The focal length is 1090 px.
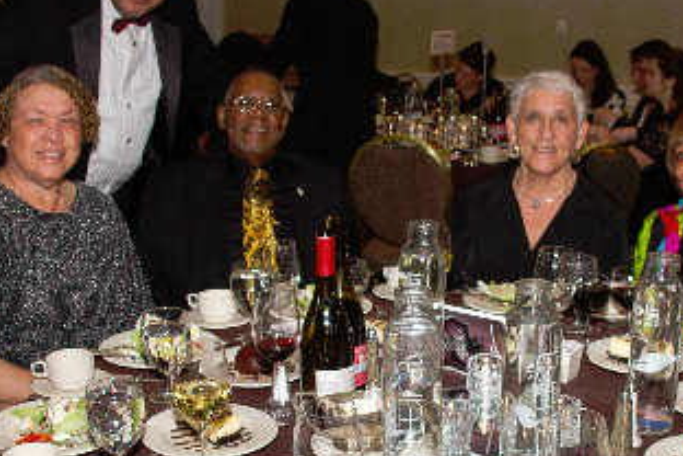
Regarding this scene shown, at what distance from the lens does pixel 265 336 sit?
90.6 inches

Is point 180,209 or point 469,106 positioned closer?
point 180,209

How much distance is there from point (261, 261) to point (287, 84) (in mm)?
5599

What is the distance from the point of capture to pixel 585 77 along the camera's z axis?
297 inches

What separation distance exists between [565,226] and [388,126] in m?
3.65

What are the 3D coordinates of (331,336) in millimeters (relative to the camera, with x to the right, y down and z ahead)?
(-22, 251, 2522)

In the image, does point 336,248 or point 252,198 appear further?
point 252,198

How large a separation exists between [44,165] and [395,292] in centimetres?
94

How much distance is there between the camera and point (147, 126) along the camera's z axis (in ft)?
13.7

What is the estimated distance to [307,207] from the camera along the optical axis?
3.78m

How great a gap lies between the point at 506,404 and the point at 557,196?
1.51 metres

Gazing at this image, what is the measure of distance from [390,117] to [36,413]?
5.07 metres

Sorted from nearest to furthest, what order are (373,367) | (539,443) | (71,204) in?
1. (539,443)
2. (373,367)
3. (71,204)

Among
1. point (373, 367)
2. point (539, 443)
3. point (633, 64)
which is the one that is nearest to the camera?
point (539, 443)

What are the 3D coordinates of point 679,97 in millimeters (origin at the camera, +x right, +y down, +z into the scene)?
(1931, -745, 6141)

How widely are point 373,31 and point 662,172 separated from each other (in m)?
1.74

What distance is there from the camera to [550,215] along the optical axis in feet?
11.1

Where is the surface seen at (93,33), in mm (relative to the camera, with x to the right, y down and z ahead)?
(-863, -673, 3983)

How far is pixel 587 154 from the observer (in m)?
5.33

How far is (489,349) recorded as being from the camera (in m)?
2.39

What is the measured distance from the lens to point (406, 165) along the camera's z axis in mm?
4814

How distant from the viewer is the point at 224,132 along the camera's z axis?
384cm

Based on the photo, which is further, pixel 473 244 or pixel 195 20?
pixel 195 20
